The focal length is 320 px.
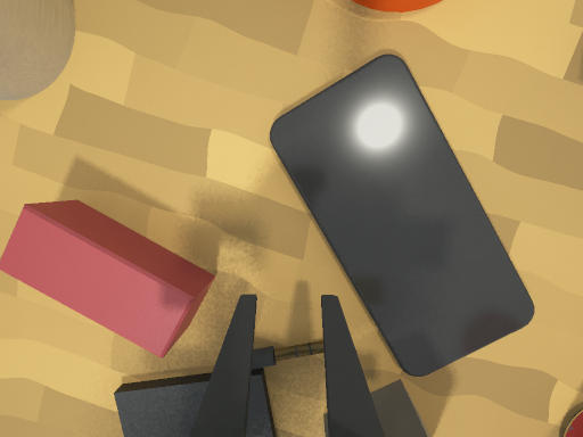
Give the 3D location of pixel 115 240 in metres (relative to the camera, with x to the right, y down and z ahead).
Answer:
(-0.085, 0.011, 0.155)

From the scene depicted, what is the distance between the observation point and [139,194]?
0.175 metres

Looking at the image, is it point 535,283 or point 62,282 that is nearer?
point 62,282

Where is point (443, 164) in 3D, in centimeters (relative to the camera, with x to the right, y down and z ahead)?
(7.4, -2.6, 15.7)

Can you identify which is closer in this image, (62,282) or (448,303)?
(62,282)

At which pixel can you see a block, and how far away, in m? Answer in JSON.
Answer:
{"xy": [106, 272], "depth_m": 0.143}

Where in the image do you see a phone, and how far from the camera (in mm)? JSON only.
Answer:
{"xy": [402, 216], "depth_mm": 161}

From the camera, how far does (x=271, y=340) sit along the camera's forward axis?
0.592 ft

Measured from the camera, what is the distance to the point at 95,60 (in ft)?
0.550

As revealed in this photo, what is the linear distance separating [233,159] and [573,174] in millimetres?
173

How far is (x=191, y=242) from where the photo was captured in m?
0.176

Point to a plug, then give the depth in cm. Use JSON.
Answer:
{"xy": [273, 354], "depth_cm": 17.4}

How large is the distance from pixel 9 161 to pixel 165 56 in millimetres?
104

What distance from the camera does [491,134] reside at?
16.2 centimetres

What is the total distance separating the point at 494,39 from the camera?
0.157 m

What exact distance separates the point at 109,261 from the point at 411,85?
16.1 centimetres

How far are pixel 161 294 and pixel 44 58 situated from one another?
12.8 cm

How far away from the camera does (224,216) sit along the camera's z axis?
174mm

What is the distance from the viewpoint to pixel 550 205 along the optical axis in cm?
16.5
